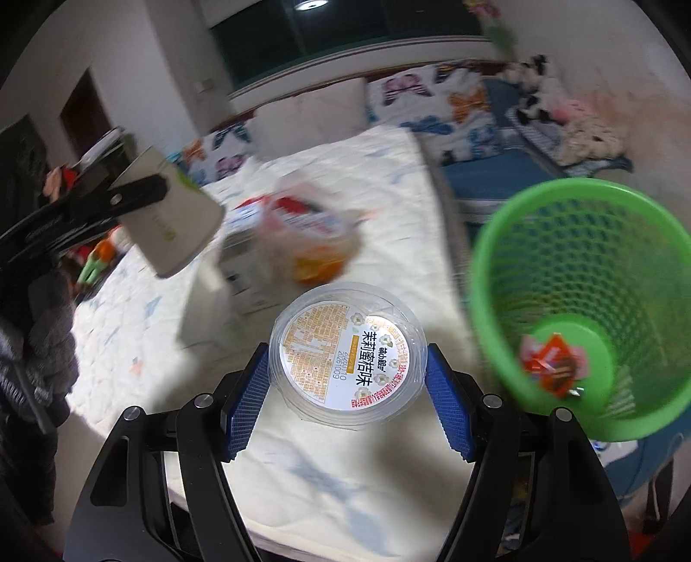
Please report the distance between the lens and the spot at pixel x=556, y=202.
224 mm.
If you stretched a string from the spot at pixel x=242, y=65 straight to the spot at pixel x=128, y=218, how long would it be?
2328 mm.
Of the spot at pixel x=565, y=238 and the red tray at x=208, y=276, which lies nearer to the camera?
Red tray not visible.
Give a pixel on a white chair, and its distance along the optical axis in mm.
No white chair in view.
